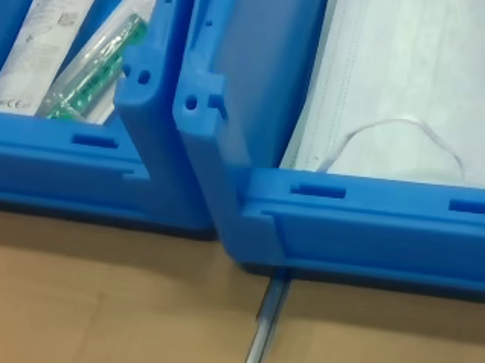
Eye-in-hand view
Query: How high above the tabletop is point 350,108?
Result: 33 mm
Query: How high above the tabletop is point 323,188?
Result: 60 mm
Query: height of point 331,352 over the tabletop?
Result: 0 mm
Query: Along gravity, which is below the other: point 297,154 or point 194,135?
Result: point 297,154
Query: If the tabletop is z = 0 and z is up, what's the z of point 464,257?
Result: 40 mm
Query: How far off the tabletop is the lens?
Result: 324 mm
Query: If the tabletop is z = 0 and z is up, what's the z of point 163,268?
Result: 0 mm
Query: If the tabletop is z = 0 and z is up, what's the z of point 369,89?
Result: 34 mm
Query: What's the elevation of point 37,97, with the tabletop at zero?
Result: 27 mm
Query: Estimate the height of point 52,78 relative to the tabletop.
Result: 28 mm
